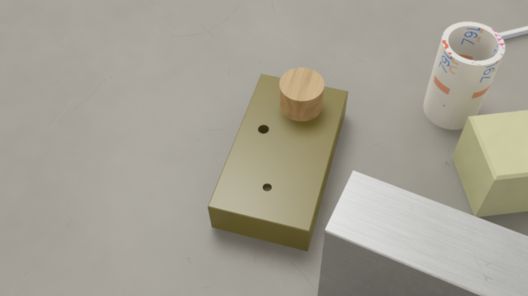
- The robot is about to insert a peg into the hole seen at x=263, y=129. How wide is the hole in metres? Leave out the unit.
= 0.006
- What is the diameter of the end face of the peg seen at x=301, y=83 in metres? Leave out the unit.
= 0.025
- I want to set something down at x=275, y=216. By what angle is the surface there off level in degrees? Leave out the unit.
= 0
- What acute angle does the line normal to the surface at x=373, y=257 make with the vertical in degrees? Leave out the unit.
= 90
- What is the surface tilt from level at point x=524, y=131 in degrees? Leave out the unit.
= 0
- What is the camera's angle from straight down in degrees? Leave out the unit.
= 36
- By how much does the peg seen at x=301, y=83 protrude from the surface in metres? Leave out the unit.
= 0.017
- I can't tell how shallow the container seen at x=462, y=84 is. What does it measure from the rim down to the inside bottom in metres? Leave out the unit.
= 0.052
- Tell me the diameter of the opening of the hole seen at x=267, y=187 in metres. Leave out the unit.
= 0.005
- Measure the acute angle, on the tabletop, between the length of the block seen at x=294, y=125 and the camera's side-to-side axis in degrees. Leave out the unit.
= 74
